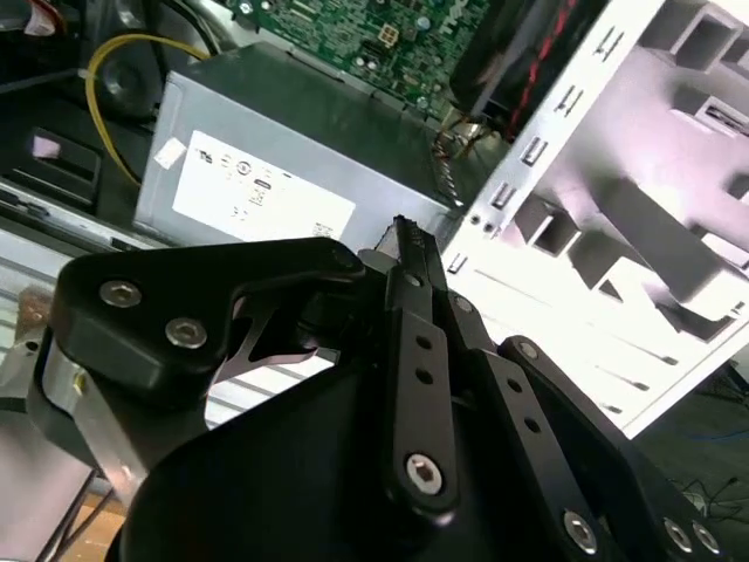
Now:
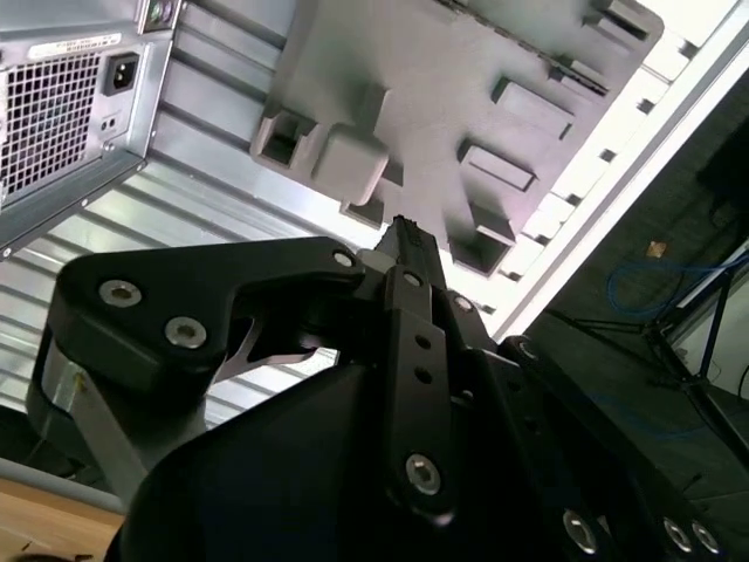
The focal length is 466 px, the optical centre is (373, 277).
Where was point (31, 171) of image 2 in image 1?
hidden
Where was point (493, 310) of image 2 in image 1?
[677, 363]
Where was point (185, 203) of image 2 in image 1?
hidden
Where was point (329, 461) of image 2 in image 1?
on the gripper
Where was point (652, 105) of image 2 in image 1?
out of view
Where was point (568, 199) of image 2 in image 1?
out of view
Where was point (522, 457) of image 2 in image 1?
on the gripper
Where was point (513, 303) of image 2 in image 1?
[697, 357]
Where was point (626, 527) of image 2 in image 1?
on the gripper
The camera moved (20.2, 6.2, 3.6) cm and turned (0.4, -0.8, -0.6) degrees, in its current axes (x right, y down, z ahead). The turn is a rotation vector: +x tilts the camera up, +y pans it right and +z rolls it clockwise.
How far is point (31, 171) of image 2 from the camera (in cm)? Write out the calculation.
Match in image 1: hidden, so can't triangulate
Depth by eye ≈ 24.9 cm
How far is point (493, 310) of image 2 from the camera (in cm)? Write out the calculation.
Match in image 1: (677, 363)
Lens distortion: small
Corrected for the turn = (677, 363) rotated by (-0.4, 0.8, 0.6) degrees = (686, 370)
Shift in x = 686 − 493 = 193 px
Pixels from centre = 686 − 373 = 313 px
Depth = (focal length × move right − pixels from centre × move ahead) ÷ shift = (466 × 20.2 − 313 × 3.6) ÷ 193 = (9413.2 − 1126.8) ÷ 193 = 8286.4 ÷ 193 = 42.9 cm
